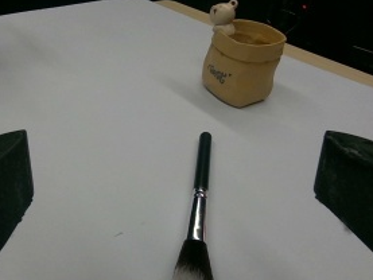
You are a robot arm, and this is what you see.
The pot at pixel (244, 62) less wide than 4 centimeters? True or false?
False
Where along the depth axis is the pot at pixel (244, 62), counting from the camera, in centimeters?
Its depth is about 30.2 centimeters.
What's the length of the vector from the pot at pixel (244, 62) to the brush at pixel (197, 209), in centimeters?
My estimate is 16.6 centimeters.
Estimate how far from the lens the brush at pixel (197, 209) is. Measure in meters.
0.212 meters from the camera.
